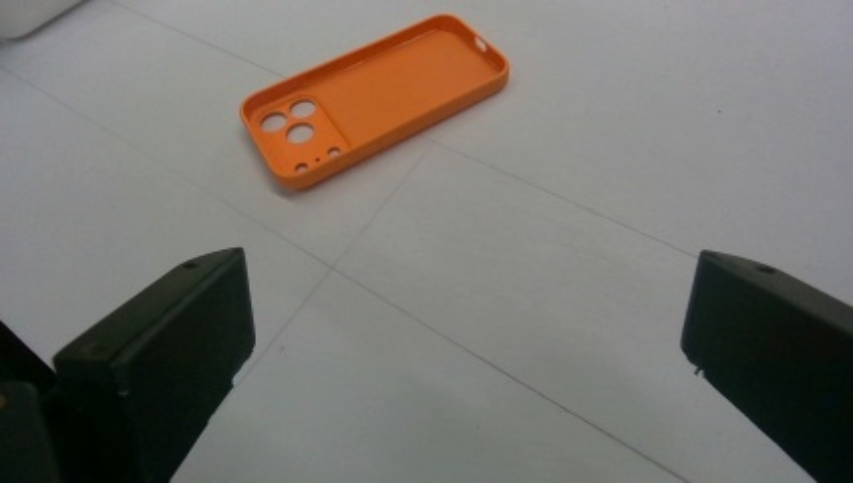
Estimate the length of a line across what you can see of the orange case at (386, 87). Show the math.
Physical size ~ 15.6 cm
Endpoints: (260, 151), (481, 40)
Size in the image = sqrt((481 - 260)**2 + (151 - 40)**2) = 247 px
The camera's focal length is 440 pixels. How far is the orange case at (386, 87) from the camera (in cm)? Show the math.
Distance = focal length * physical size / size in the image = 440 * 15.6 / 247 = 27.8 cm
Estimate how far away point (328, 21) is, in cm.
31.4
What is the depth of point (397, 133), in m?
0.246
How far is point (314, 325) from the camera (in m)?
0.201
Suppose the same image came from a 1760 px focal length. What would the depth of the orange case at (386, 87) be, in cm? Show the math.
Distance = focal length * physical size / size in the image = 1760 * 15.6 / 247 = 111.2 cm
